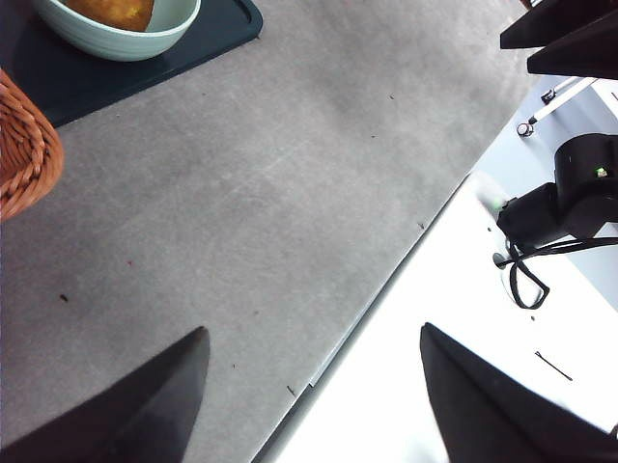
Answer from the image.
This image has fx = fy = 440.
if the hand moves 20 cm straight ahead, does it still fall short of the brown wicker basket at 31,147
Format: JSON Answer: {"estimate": false}
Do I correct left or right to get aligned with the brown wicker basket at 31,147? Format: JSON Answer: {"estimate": "left"}
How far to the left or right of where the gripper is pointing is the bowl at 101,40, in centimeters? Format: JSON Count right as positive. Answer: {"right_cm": -14.6}
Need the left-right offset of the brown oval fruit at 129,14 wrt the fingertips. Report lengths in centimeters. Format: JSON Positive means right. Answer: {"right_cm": -13.3}
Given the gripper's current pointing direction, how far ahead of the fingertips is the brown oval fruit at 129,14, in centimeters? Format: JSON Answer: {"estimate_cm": 24.1}
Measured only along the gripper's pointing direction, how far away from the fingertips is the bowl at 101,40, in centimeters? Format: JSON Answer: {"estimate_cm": 21.9}
